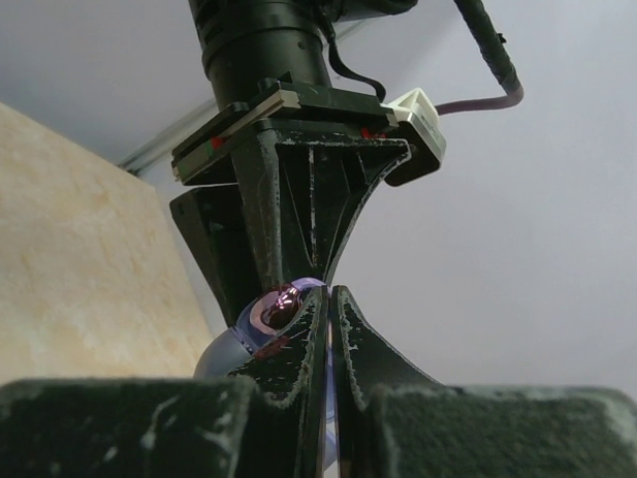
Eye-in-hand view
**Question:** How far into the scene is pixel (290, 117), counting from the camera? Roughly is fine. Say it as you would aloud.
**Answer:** Eighteen centimetres

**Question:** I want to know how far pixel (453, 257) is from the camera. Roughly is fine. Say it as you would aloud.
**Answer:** Sixty-four centimetres

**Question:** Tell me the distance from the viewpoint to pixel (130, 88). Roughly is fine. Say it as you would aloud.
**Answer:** Seventy-two centimetres

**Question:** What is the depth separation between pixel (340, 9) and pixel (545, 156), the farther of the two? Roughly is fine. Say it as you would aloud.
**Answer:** Forty centimetres

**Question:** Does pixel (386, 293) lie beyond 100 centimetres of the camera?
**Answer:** No

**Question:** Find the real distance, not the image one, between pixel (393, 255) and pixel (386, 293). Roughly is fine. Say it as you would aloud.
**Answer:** Six centimetres

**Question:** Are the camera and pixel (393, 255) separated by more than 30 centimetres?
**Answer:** Yes

